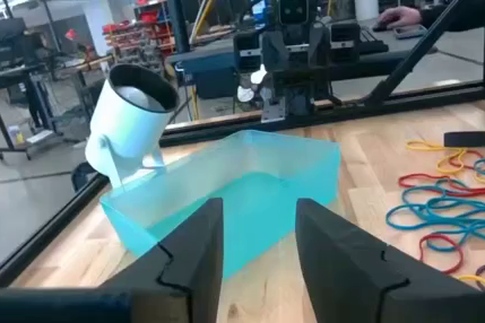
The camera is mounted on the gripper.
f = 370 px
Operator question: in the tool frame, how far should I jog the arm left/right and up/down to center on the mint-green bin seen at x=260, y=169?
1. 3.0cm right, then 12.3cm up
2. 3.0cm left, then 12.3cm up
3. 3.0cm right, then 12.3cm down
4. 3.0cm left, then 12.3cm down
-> 3
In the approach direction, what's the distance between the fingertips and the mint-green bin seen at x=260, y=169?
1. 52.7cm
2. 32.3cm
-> 2
